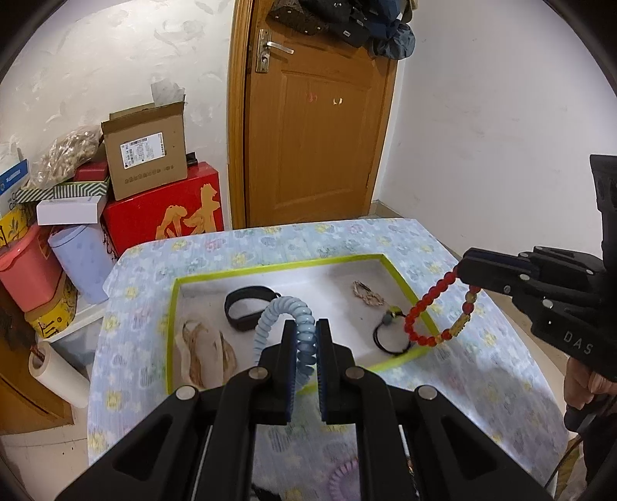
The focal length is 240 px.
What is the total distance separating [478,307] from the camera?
302 mm

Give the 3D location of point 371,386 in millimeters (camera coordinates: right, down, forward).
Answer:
(23, 41, 71)

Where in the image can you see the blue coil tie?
(284, 313)

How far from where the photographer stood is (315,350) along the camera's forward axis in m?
0.114

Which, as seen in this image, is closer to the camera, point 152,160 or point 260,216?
point 152,160

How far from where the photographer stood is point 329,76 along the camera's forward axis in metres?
0.778

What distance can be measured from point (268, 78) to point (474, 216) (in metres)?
1.135

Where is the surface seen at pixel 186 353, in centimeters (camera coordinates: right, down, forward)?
(-10.7, 8.0, 18.5)

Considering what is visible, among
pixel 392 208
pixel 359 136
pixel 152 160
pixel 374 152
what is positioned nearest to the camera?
pixel 152 160

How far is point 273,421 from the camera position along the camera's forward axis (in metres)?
0.066

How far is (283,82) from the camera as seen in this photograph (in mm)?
701

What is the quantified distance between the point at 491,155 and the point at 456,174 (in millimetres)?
240

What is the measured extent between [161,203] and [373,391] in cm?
74.7

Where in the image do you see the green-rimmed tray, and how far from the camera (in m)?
(174,331), 0.207 m

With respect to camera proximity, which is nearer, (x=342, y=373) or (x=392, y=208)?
(x=342, y=373)

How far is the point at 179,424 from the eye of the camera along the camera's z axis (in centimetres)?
5.1

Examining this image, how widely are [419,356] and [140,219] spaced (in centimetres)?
76.2

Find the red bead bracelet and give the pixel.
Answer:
(432, 312)

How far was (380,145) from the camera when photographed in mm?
1218

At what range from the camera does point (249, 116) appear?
2.389 feet
